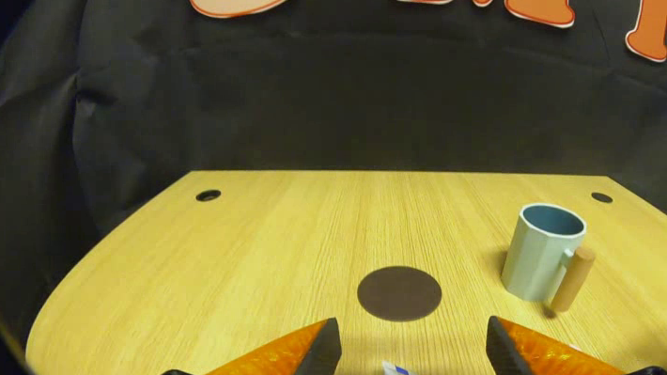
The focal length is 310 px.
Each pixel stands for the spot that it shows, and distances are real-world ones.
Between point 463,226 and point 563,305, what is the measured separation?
23.8cm

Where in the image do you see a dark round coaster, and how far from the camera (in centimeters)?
(400, 293), 30.9 centimeters

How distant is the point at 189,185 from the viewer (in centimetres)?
65.4

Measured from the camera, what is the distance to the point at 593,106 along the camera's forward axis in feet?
1.626

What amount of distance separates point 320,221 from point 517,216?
1.131 ft

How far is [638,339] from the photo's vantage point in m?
0.148

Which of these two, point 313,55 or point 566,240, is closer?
point 566,240

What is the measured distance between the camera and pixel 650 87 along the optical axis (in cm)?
40.5

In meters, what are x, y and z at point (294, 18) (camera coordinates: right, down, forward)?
(-0.100, -0.367, 0.492)

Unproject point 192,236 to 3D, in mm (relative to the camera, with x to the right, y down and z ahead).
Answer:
(-241, 87, 452)

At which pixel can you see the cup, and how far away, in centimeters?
[543, 252], 23.0 centimeters

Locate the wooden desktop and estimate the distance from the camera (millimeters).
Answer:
(261, 254), 400 millimeters

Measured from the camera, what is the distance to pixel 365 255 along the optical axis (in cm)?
38.9

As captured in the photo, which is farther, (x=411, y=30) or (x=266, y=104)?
(x=266, y=104)

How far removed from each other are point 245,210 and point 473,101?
0.522m

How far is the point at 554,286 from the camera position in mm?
236

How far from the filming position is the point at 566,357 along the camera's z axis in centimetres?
7.3

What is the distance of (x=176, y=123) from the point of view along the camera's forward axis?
2.143 ft

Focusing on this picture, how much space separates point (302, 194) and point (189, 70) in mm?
420

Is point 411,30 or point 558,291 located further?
point 411,30
